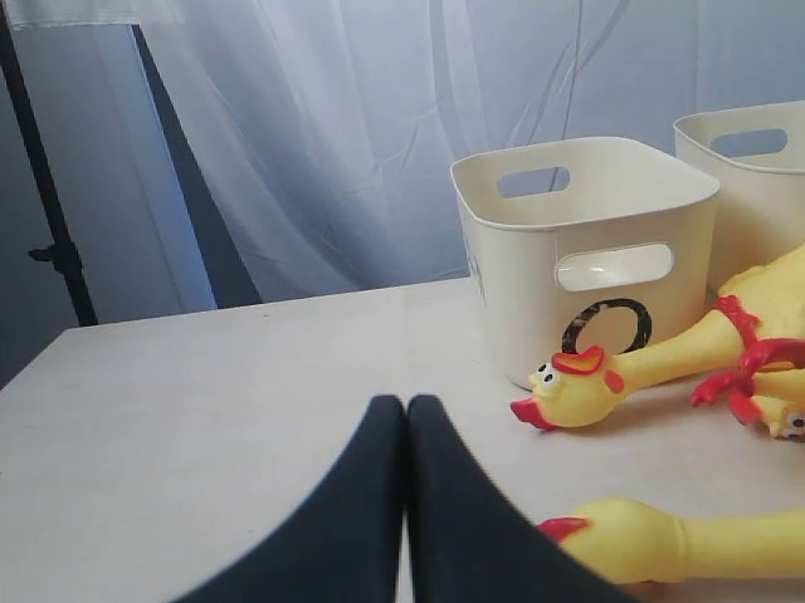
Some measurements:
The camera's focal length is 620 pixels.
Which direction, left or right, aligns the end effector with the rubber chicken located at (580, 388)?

Right

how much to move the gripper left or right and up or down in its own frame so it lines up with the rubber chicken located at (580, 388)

11.8 cm right / 14.6 cm down

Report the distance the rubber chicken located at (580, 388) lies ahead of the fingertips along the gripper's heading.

26.0 cm

